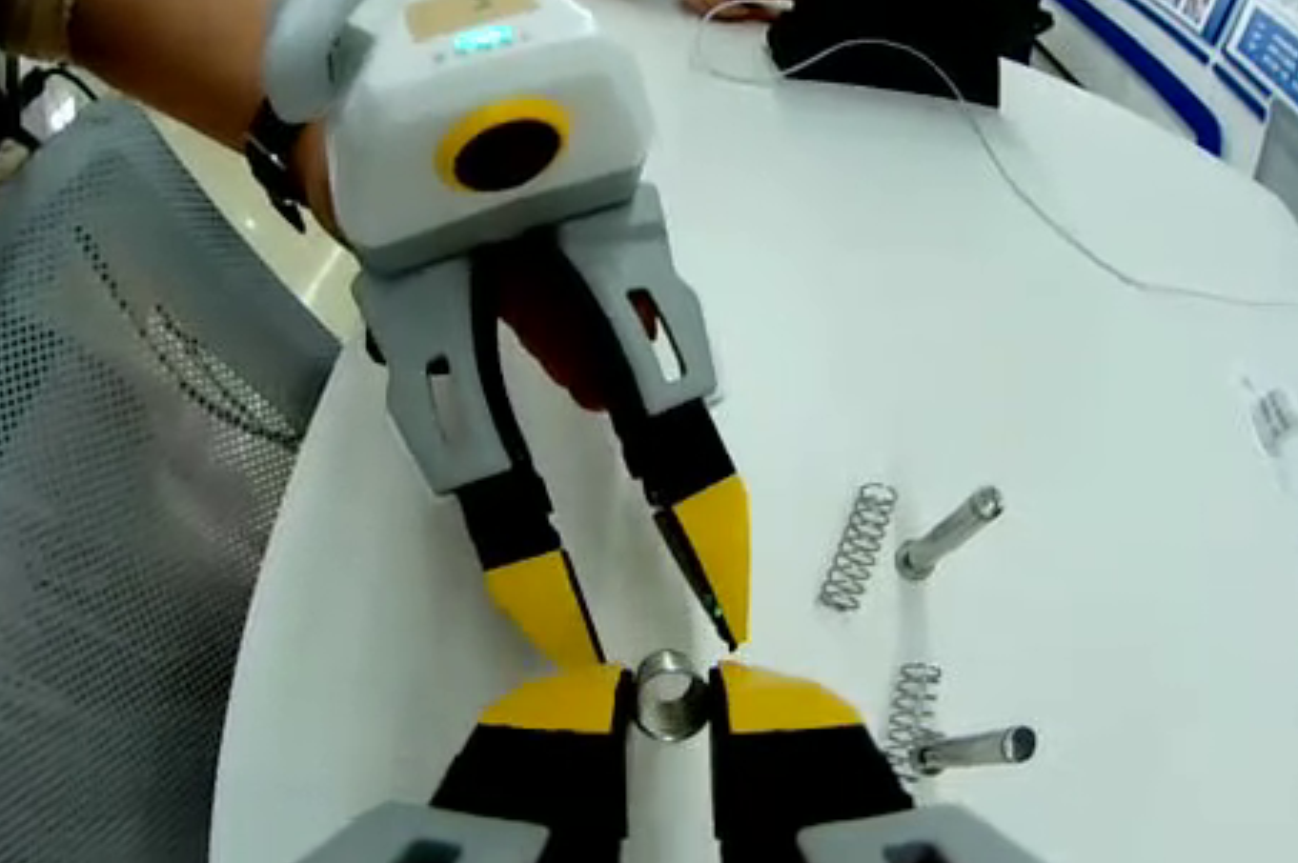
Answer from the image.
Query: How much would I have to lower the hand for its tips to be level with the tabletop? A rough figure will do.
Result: I'd estimate 73 mm.
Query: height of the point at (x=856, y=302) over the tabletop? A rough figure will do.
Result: Its height is 0 mm.
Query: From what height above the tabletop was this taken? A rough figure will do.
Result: It's 211 mm up.
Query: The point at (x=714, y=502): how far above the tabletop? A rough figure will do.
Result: Its height is 69 mm.
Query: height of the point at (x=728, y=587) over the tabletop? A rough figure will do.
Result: It's 56 mm up.
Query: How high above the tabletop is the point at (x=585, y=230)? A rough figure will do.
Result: Its height is 104 mm.
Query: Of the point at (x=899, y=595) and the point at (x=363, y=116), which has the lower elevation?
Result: It's the point at (x=899, y=595).
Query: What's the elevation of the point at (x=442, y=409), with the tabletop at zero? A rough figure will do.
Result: It's 83 mm up.
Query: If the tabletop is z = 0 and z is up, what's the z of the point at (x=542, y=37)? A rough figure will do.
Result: Its height is 166 mm.
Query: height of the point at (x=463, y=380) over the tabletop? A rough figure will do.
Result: Its height is 87 mm.
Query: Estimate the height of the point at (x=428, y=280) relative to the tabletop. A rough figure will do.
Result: It's 100 mm up.
